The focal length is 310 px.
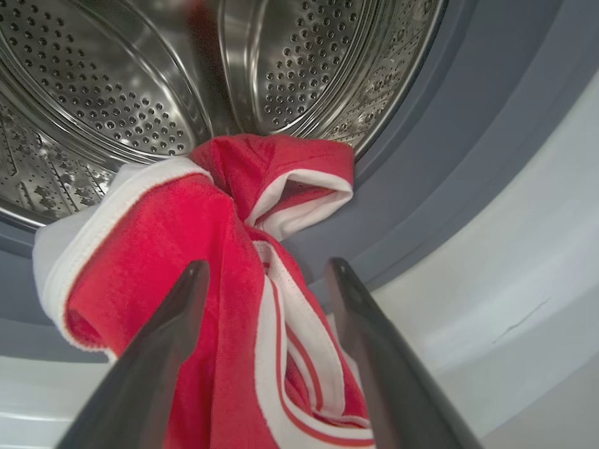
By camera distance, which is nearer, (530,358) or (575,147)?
(575,147)

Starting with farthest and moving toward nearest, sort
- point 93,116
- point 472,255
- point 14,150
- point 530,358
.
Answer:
point 93,116 → point 14,150 → point 530,358 → point 472,255

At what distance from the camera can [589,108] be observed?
0.111 m

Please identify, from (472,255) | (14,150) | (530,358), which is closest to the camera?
(472,255)

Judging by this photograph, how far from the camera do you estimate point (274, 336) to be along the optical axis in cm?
11.2

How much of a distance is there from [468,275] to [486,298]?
2.0 centimetres

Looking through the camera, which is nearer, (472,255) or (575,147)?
(575,147)

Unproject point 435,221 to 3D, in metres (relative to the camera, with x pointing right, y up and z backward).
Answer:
(0.055, 0.001, -0.132)

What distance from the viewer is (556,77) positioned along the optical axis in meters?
0.101

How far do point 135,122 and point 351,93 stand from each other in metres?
0.310

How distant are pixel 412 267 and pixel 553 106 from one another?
81 millimetres

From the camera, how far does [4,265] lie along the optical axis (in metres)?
0.151

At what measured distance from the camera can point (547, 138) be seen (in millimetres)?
116

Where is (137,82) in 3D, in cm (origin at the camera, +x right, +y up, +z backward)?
(-22.1, 19.5, -38.7)

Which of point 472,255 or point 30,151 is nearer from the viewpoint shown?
point 472,255

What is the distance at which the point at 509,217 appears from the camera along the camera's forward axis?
0.140m

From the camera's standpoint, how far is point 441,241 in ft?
0.467

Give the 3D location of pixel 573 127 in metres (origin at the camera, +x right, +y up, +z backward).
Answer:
(0.098, 0.035, -0.115)

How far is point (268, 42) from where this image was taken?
0.390 m

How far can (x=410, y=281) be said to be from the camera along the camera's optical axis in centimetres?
15.8

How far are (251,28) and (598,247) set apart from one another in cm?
39.5

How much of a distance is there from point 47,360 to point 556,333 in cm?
27.7

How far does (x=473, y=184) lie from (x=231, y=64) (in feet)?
1.205
